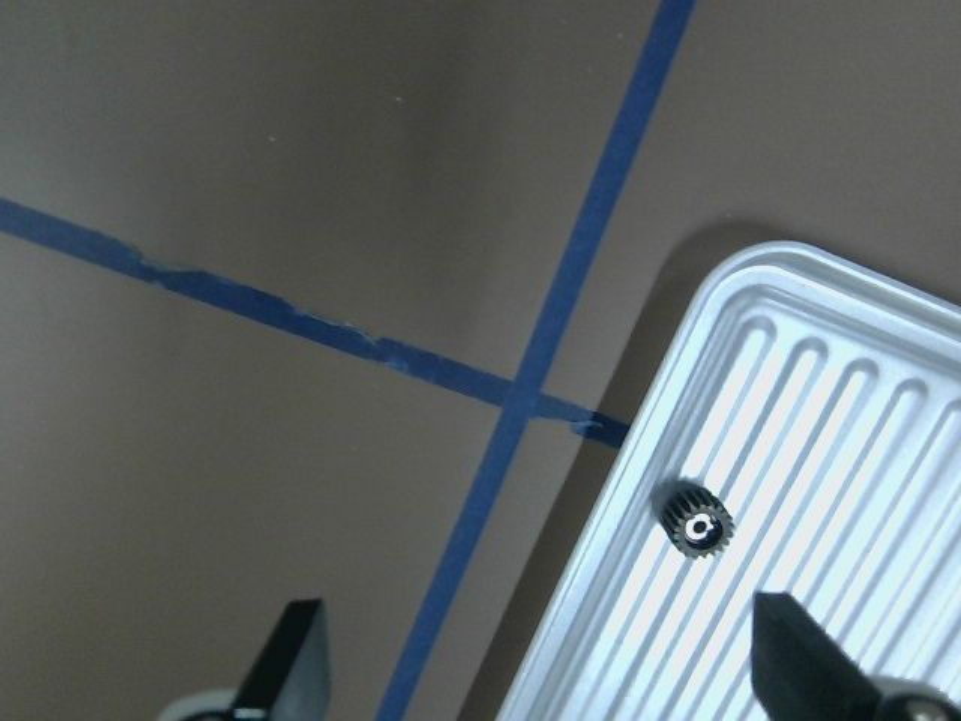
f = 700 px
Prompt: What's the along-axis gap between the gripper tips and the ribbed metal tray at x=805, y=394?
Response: I'd say 0.078 meters.

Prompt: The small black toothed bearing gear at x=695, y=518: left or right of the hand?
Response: Right, judging by the image.

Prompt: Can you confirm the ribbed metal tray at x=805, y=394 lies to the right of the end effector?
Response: yes

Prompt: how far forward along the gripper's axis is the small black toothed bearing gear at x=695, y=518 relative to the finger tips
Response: 0.071 meters along the approach axis.

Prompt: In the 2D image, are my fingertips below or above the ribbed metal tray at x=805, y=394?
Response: In the 2D image, the fingertips are below the ribbed metal tray at x=805, y=394.

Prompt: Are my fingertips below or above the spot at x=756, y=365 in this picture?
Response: The fingertips appear below the spot at x=756, y=365 in the picture.

